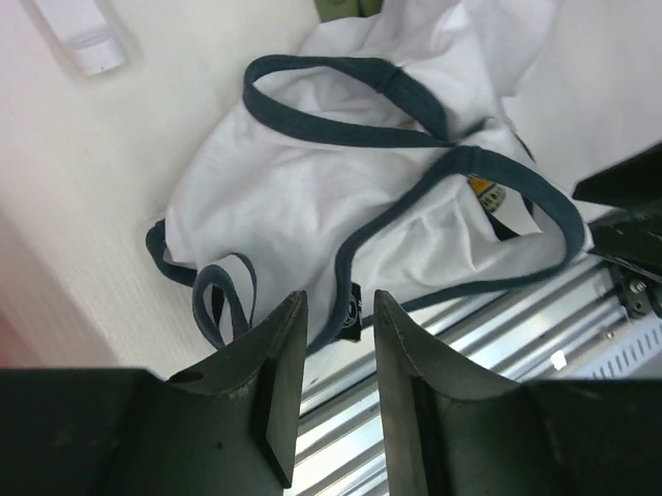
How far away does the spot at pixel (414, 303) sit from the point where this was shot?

0.288 m.

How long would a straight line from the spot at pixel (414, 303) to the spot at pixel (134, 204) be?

0.200 m.

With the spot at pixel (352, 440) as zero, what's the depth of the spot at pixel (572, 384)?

-0.278 m.

